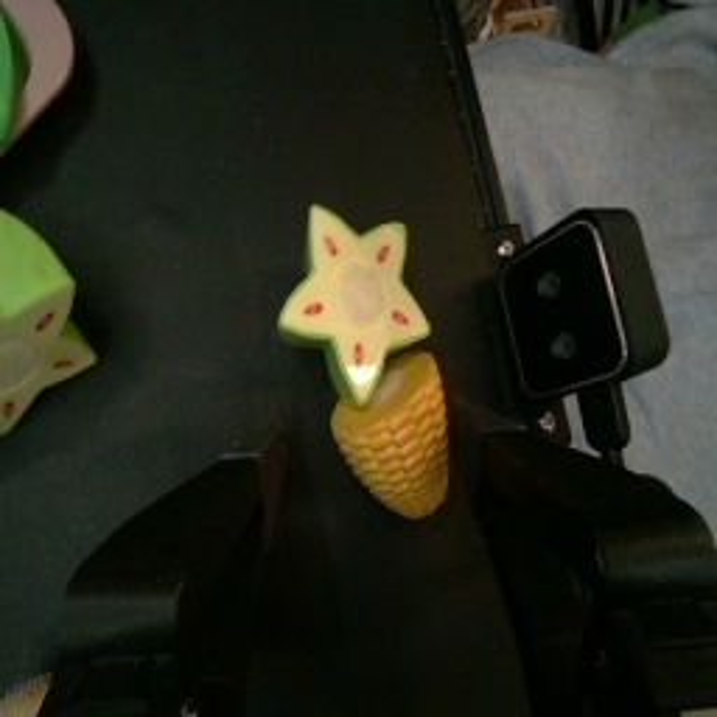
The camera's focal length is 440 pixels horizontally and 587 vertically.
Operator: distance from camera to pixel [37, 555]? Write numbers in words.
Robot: Fourteen centimetres
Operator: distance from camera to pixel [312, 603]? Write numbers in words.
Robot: Sixteen centimetres
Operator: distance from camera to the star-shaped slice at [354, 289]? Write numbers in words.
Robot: Fifteen centimetres
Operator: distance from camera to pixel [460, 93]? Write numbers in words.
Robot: Twenty centimetres
